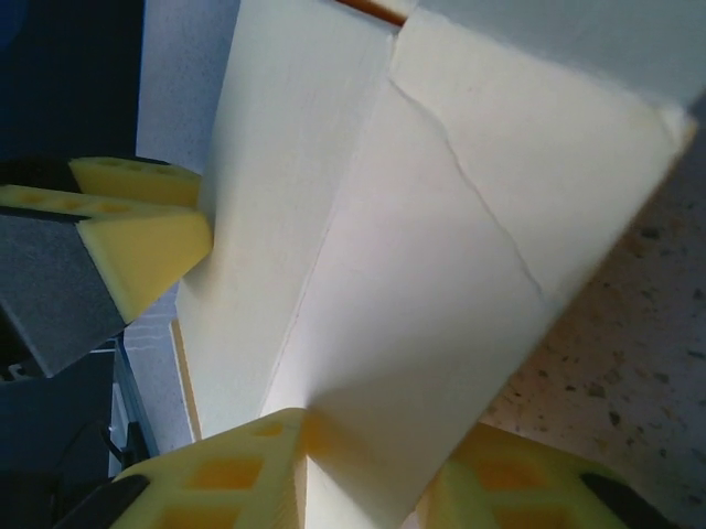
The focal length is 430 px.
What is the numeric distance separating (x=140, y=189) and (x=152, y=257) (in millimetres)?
54

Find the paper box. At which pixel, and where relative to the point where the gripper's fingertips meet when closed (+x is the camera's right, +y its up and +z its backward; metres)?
(419, 274), offset (0.009, 0.034, 0.026)

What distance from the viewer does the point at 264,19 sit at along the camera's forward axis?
12.3 centimetres

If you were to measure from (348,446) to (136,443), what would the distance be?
1.587ft

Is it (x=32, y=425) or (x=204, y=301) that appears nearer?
(x=204, y=301)

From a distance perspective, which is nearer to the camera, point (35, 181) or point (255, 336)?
point (255, 336)

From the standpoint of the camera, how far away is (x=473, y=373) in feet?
0.20

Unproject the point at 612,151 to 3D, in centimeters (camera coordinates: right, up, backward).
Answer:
(2.7, 1.2, -4.5)

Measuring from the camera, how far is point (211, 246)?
0.499 feet

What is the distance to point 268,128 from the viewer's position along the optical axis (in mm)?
119

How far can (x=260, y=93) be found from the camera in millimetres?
124

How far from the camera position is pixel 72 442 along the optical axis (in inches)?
26.14

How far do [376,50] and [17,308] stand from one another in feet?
0.42

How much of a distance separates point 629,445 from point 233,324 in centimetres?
10.7

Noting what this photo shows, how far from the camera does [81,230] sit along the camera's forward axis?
0.397 feet

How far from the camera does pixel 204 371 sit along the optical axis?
0.535ft

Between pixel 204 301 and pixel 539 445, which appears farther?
pixel 204 301

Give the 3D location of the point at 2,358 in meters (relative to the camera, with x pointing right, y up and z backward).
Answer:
(-0.114, -0.029, -0.138)
